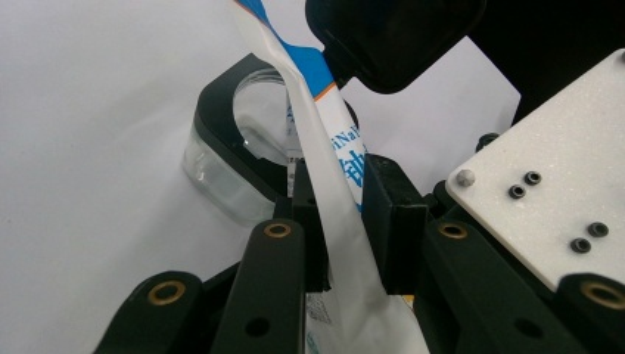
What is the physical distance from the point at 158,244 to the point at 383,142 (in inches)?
8.27

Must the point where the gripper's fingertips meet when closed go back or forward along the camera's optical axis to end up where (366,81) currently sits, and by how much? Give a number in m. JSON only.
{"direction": "forward", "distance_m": 0.073}

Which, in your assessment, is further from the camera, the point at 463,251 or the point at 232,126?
the point at 232,126

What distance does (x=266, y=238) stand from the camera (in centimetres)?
7.3

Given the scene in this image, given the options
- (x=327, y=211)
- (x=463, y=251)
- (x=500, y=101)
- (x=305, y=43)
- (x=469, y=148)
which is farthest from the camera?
(x=500, y=101)

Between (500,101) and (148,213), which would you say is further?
(500,101)

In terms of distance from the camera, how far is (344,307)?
0.275 ft

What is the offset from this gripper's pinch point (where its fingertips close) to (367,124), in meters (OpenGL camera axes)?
(0.042, 0.052, -0.192)

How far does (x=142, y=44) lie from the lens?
229mm

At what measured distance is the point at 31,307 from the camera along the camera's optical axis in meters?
0.16

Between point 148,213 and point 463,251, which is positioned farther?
point 148,213

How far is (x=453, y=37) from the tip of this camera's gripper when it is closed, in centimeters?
9.9

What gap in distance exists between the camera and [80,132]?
0.19 metres

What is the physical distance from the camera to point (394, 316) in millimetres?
83

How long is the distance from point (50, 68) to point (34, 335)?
0.504ft

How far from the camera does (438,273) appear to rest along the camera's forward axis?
0.07 m

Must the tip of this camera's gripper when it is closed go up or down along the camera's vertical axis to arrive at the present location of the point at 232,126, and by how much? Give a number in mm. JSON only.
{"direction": "up", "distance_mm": 26}

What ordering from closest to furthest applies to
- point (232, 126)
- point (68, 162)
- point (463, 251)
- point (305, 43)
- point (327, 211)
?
point (463, 251) → point (327, 211) → point (232, 126) → point (68, 162) → point (305, 43)

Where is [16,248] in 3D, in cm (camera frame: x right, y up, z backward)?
(-15.2, -3.7, -16.3)

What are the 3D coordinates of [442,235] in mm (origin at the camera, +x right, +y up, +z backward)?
(30, -13, -73)

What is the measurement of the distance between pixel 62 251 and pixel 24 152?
0.06 m

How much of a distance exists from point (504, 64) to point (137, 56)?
0.64m

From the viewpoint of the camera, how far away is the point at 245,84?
0.538 ft

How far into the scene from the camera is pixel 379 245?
8.4cm

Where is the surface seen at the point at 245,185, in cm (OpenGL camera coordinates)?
(-3.5, -0.4, -16.5)

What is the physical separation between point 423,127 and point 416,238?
285mm

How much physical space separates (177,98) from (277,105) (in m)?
0.08
